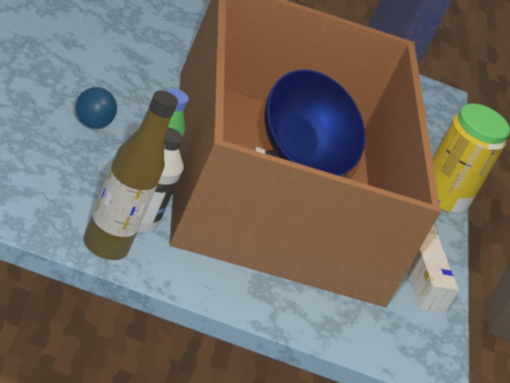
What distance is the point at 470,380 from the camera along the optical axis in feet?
11.026

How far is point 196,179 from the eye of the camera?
193.6cm

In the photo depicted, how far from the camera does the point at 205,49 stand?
2152mm

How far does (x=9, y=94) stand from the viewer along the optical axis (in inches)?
83.12

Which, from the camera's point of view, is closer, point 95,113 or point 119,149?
point 119,149

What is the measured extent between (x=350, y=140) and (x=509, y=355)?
4.767 feet

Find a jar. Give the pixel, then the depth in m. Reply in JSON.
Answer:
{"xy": [468, 155], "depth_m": 2.214}

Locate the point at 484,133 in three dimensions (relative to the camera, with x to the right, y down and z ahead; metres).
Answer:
(0.322, -0.081, 2.194)

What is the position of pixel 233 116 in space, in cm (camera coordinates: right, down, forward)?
(-3.2, -10.9, 226.3)

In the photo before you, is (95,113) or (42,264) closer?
(42,264)

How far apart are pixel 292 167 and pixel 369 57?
1.372 feet

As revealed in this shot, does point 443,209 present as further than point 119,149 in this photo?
Yes

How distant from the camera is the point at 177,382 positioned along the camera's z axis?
3026mm

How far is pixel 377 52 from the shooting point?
2.271 meters

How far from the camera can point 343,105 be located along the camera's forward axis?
216.9 centimetres

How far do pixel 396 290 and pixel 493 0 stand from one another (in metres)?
2.901

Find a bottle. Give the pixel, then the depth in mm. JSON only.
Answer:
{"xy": [131, 183], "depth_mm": 1851}

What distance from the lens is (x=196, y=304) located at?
1918 mm

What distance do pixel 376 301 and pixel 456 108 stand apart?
578mm
